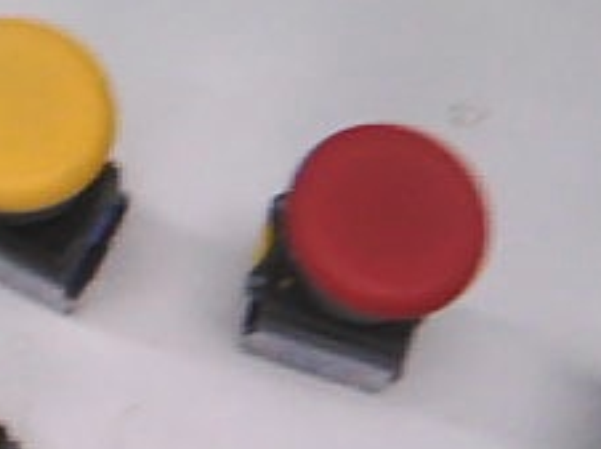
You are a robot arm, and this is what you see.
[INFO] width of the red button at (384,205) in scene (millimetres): 37
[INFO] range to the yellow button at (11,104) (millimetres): 236
